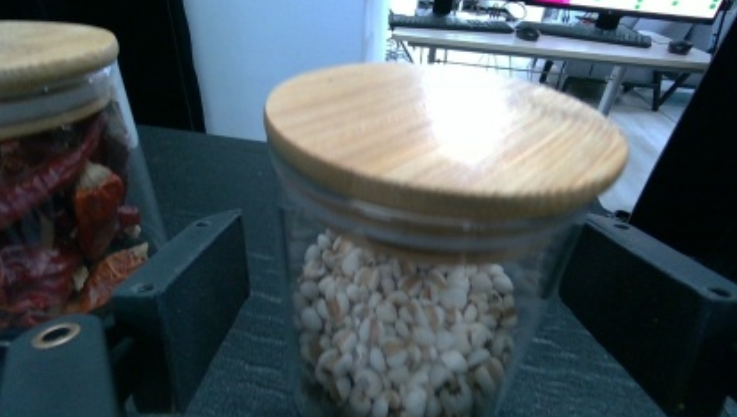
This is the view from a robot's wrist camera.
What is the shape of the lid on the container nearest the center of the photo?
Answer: The lid is round and flat, like a disc.
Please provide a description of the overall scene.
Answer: Two clear jars with wooden lids stand on a dark surface, one holding pale grains and the other holding dried red peppers. Dark gripper fingers are positioned on either side of the jar of grains. In the background, there is a desk with keyboards, mice and part of a monitor.
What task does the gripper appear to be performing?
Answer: Grasping a jar
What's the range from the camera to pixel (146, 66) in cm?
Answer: ~125.1 cm.
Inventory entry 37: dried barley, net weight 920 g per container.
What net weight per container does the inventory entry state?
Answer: The stated net weight is 920 g per container.
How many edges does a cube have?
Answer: Twelve edges
